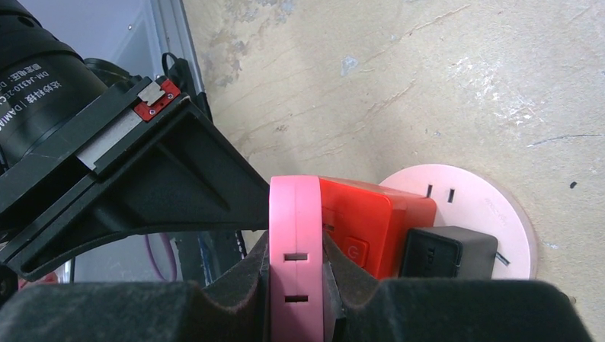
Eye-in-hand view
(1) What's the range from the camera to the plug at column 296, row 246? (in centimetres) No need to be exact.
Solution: 10 cm
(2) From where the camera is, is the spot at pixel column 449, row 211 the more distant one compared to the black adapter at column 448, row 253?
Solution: Yes
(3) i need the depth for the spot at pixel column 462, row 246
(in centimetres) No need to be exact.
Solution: 16 cm
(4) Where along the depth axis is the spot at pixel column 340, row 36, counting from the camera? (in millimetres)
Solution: 286 mm
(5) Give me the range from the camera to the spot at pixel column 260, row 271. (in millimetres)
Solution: 89 mm
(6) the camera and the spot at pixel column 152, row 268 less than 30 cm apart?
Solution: No
